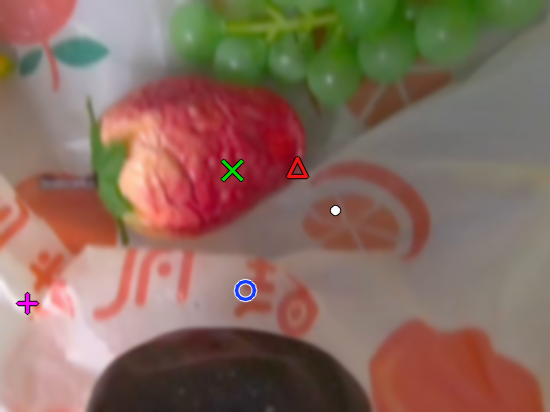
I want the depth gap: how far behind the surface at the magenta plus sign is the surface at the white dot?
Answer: 2.7 centimeters
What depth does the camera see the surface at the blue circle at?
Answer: 14.1 centimeters
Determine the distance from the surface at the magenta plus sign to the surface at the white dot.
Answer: 10.4 centimeters
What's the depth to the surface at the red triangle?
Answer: 17.0 centimeters
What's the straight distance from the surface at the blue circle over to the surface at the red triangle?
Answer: 4.9 centimeters
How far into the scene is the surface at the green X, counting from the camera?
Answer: 15.0 centimeters
